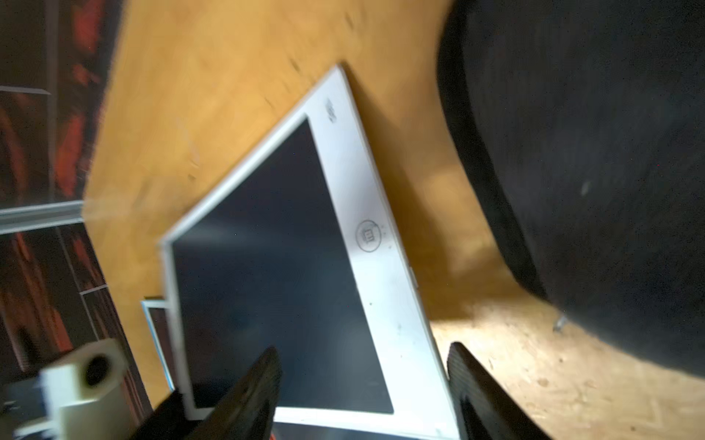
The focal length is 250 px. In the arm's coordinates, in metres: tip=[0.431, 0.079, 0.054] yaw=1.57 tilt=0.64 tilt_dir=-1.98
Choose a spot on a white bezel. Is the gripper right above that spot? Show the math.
White bezel: at (381, 286)
Where the gripper would land: (383, 325)
Offset right in the picture ≈ -0.003 m
Offset up in the picture ≈ 0.017 m
Picture right, in the arm's axes = (cos(yaw), sin(yaw)) = (cos(1.57), sin(1.57)) = (0.001, 1.000)
Picture up, in the arm's axes = (-sin(yaw), cos(yaw)) = (-1.000, 0.001)
Move = offset right * picture right + offset up * picture up = -0.003 * (0.001, 1.000) + 0.017 * (-1.000, 0.001) = (-0.017, -0.003) m
Target = tip + move = (0.431, 0.079) + (-0.017, -0.003) = (0.414, 0.076) m
Distance to move = sqrt((-0.017)^2 + (-0.003)^2) = 0.017 m
Lined up (within 0.02 m)? 0.017 < 0.02, so yes
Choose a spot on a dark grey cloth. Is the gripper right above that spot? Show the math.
Dark grey cloth: at (592, 171)
Where the gripper would land: (383, 325)
Offset right in the picture ≈ 0.061 m
Offset up in the picture ≈ 0.067 m
Picture right, in the arm's axes = (cos(yaw), sin(yaw)) = (cos(1.57), sin(1.57)) = (0.001, 1.000)
Picture up, in the arm's axes = (-sin(yaw), cos(yaw)) = (-1.000, 0.001)
Move = offset right * picture right + offset up * picture up = 0.061 * (0.001, 1.000) + 0.067 * (-1.000, 0.001) = (-0.067, 0.061) m
Target = tip + move = (0.431, 0.079) + (-0.067, 0.061) = (0.364, 0.140) m
Distance to move = sqrt((-0.067)^2 + 0.061^2) = 0.091 m
Lined up (within 0.02 m)? 0.091 >= 0.02, so no
